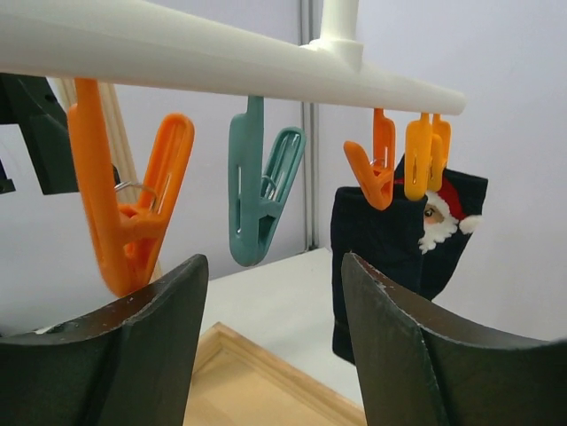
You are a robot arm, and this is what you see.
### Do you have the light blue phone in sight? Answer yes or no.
No.

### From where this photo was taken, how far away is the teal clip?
13.0cm.

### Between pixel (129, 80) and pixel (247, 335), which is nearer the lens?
Pixel (129, 80).

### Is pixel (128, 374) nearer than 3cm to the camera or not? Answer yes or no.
No.

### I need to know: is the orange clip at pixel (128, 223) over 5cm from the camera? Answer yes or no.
Yes.

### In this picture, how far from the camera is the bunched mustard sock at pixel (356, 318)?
Bunched mustard sock not found.

